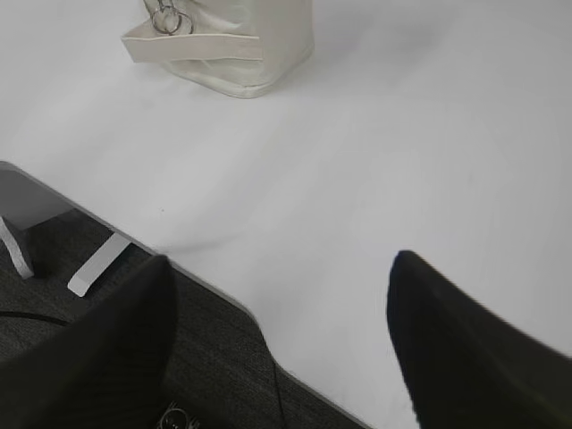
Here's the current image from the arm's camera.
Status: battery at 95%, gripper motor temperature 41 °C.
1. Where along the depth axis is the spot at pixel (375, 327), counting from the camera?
From where the picture was taken, the spot at pixel (375, 327) is about 33.8 centimetres away.
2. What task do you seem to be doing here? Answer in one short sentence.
I seem to be reaching over a white tabletop, perhaps towards the bag at its far side, but the exact task isn't clear.
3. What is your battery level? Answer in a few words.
95%
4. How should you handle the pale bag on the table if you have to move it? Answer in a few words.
Grip it firmly and lift slowly.
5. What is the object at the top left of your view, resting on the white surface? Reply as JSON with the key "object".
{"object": "cream-coloured bag"}
